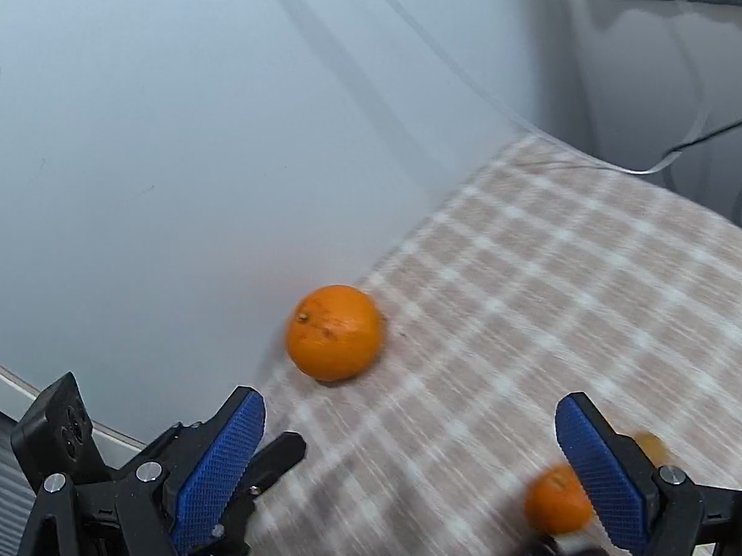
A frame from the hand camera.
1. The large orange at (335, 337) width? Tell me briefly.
I'd put it at 6.8 cm.
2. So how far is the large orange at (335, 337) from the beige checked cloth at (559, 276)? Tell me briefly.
That's roughly 16.0 cm.
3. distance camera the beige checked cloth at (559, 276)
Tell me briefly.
Somewhere near 25.1 cm.
